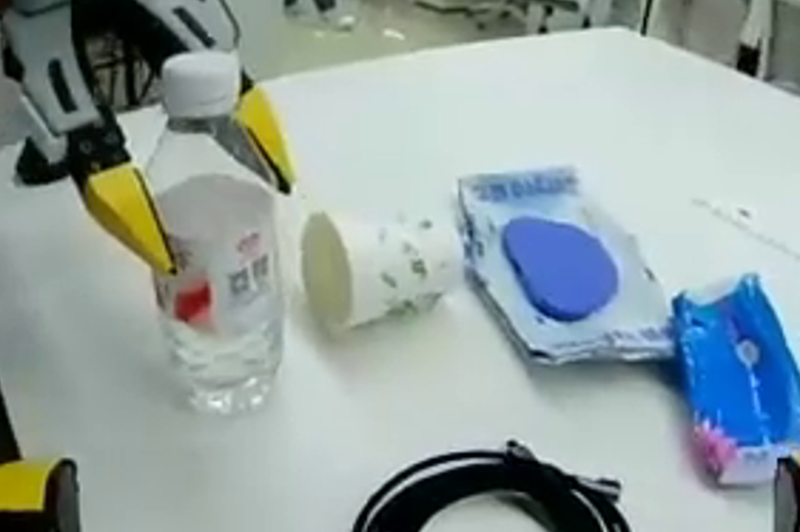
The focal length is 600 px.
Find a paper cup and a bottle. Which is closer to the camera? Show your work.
Paper cup: at (365, 268), depth ≈ 33.1 cm
Bottle: at (206, 174), depth ≈ 22.6 cm
Compare the depths: 22.6 < 33.1
Closer: bottle
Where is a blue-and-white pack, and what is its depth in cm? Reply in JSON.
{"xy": [630, 331], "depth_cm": 35.4}
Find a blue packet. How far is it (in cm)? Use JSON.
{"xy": [758, 411], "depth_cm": 28.9}
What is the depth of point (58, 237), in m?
0.40
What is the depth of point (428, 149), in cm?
58.8
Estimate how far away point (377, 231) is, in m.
0.34
